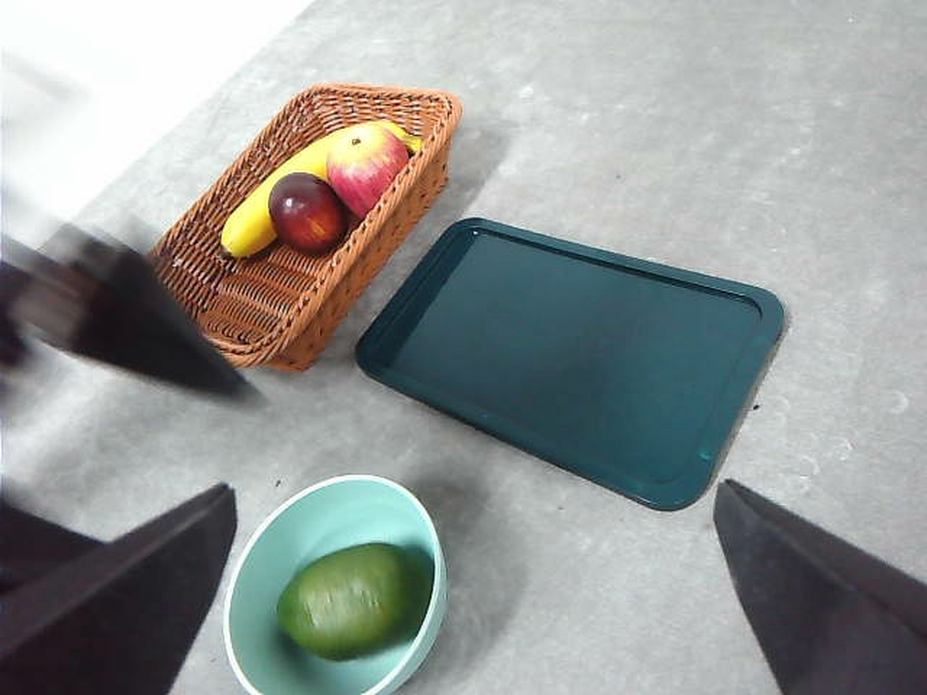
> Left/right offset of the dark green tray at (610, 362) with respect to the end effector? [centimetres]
right: 8.8 centimetres
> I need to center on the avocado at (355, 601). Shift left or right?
left
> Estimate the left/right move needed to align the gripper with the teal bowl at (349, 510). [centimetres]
left: 7.5 centimetres
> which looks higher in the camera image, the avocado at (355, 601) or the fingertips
the fingertips
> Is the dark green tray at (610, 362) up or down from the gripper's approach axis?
down
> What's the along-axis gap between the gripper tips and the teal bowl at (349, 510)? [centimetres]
about 22.3 centimetres
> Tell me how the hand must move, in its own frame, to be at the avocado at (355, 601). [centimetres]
left: 6.3 centimetres, down: 17.7 centimetres, forward: 16.7 centimetres
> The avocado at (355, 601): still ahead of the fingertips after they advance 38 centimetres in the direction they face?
no
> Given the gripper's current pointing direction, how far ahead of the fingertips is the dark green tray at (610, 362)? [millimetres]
about 288 millimetres
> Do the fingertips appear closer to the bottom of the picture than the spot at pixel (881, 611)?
no
